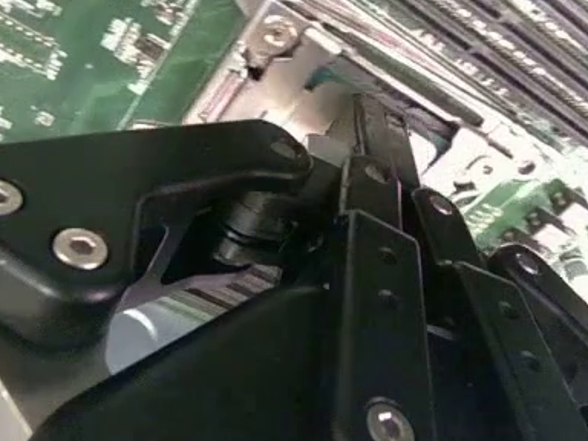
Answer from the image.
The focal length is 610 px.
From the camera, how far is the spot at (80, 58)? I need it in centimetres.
15.9
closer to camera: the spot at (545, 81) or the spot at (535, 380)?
spot at (535, 380)
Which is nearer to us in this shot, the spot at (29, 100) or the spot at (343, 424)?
spot at (343, 424)
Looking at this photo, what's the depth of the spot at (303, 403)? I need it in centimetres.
7.2
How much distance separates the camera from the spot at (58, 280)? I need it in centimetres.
6.9
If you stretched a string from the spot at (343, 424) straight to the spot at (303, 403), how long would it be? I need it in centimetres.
0.9
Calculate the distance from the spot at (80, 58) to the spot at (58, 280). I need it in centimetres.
10.7
